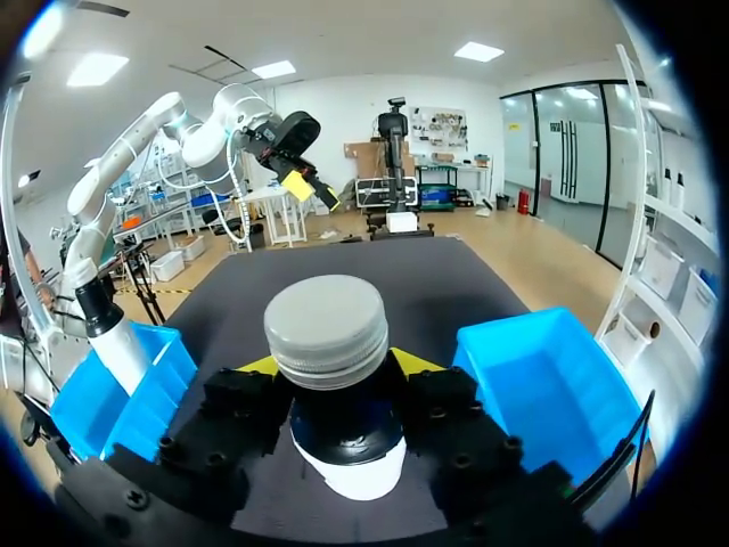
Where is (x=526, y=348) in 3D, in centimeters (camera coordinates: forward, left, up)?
(23.5, -22.5, -10.4)

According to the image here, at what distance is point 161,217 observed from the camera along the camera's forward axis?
2204mm

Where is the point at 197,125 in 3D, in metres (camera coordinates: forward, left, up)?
(0.469, 0.413, 0.380)

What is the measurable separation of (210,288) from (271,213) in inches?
96.21

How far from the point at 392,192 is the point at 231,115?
7.347 feet

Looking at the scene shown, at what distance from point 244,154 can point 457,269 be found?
4427 mm

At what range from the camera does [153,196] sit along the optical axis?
2.189 meters

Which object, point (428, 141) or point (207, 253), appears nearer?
point (207, 253)

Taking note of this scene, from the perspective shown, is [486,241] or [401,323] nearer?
[401,323]

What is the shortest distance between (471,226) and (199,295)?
326.0 cm

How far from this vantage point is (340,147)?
3829mm

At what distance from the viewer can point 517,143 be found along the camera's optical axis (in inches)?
129.27

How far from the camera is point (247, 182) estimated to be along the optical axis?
3.943m

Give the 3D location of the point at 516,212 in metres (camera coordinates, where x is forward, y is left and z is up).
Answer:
(3.497, -2.958, 0.970)

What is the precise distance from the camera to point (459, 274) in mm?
466

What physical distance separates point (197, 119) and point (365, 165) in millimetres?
3541

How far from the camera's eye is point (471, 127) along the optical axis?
360.5 centimetres

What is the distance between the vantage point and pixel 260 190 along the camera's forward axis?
92.78 inches

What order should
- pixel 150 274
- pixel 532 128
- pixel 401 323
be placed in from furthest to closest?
pixel 532 128, pixel 150 274, pixel 401 323

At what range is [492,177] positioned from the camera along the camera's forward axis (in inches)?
157.57

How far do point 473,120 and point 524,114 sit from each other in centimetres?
106.9

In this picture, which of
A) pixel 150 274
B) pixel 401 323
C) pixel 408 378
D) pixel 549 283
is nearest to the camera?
pixel 408 378
